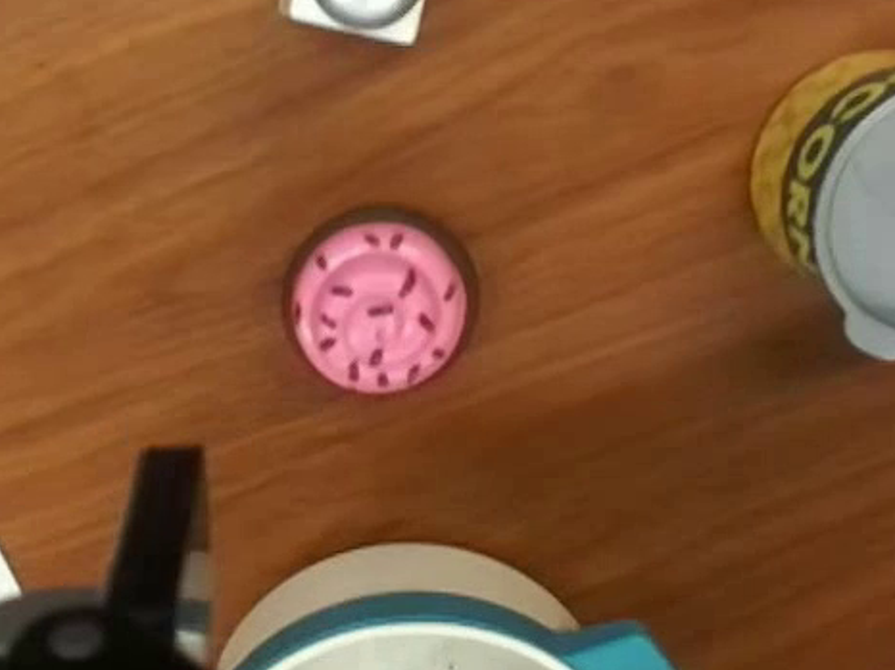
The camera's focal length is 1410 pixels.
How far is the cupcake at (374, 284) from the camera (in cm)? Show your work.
Real span ≈ 4.5 cm
Edge pixels: (359, 220), (400, 392)
Apparent span = √((400 − 359)² + (392 − 220)²) = 177 px
Depth = focal length × real span ÷ apparent span = 1410 × 4.5 ÷ 177 = 35.8 cm
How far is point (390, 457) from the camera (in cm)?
40.3
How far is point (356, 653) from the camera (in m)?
0.36
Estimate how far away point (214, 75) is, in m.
0.37
